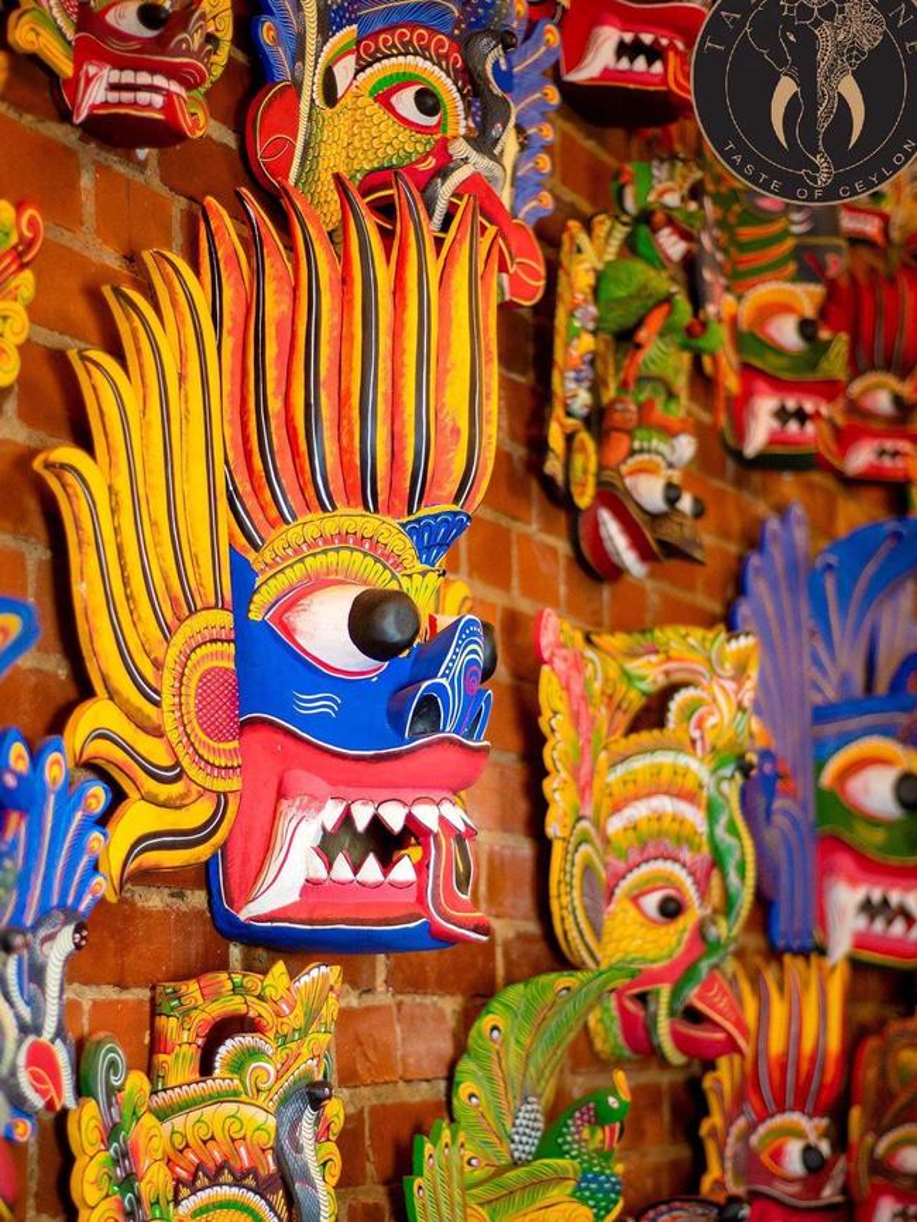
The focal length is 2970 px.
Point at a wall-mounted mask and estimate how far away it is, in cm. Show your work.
Pixel: (294, 576)
Opposite edges: (294, 198), (294, 943)
Size in pixels = 943 - 198 = 745 px
Actual size ≈ 56.6 cm
Depth = focal length * actual size / size in pixels = 2970 * 56.6 / 745 = 225.6 cm
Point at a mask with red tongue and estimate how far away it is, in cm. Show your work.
Pixel: (648, 827)
Opposite edges: (635, 637), (669, 1060)
Size in pixels = sqrt((669 - 635)^2 + (1060 - 637)^2) = 424 px
Actual size ≈ 40.0 cm
Depth = focal length * actual size / size in pixels = 2970 * 40.0 / 424 = 280.2 cm
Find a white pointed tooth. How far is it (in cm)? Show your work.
Pixel: (285, 857)
Opposite edges: (260, 915), (309, 799)
Size in pixels = sqrt((309 - 260)^2 + (915 - 799)^2) = 126 px
Actual size ≈ 9.4 cm
Depth = focal length * actual size / size in pixels = 2970 * 9.4 / 126 = 221.6 cm
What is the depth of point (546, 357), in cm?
285.4
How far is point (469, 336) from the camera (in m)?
2.406
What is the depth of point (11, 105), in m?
2.175
